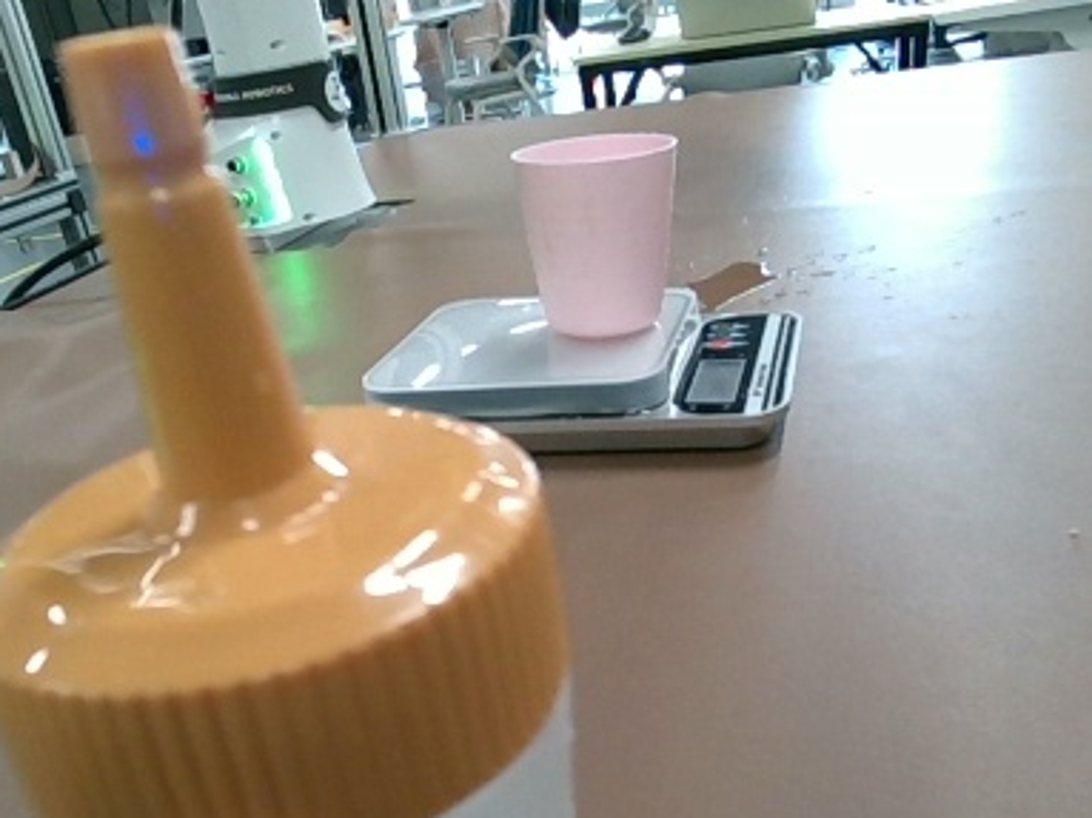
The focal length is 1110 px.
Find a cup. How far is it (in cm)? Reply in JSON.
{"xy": [597, 195], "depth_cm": 48.1}
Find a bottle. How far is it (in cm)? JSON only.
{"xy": [266, 651], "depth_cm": 7.5}
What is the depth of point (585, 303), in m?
0.514
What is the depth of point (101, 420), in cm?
64.2
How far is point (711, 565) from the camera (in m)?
0.397
